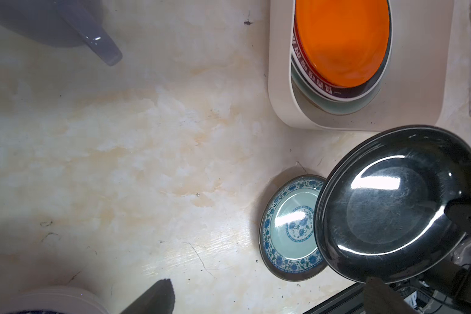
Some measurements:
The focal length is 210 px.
Q1. hey, quick one: which side does the orange plate near (341, 38) need to scoot toward to be centred horizontally in the picture?
A1. Left

Q2. is the mint-green flowered plate near (290, 226) farther than 22 in from the gripper fingertips, measured straight-line? Reply YES or NO.
A2. NO

Q3. With respect to the picture, does the orange plate near (341, 38) head down or up to reach the mint-green flowered plate near (290, 226)?
A3. Down

